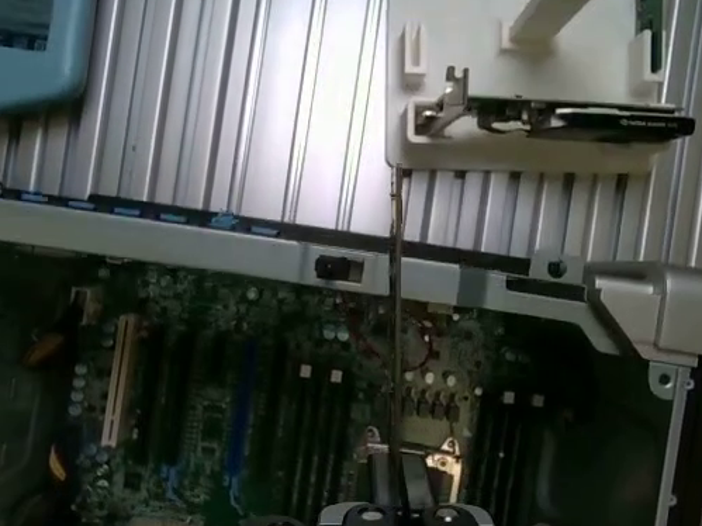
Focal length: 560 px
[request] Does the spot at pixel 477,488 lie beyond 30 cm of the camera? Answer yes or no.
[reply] Yes.
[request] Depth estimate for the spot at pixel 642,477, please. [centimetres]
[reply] 25.3 cm.
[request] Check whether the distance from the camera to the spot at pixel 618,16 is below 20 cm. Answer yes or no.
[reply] No.
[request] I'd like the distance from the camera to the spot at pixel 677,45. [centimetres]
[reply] 40.8 cm.
